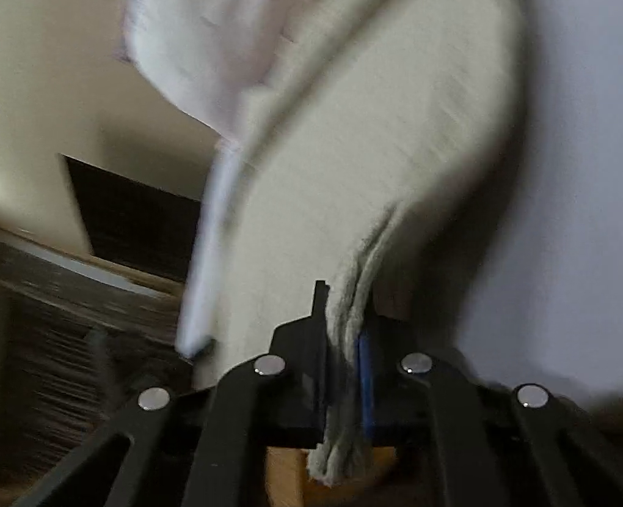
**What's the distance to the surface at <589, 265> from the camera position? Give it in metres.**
0.096

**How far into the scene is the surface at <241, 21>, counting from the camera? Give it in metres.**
0.450

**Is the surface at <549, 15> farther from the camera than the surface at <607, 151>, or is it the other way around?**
surface at <549, 15>

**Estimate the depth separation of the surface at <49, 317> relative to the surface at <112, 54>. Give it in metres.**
2.577

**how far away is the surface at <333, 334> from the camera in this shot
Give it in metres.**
0.103

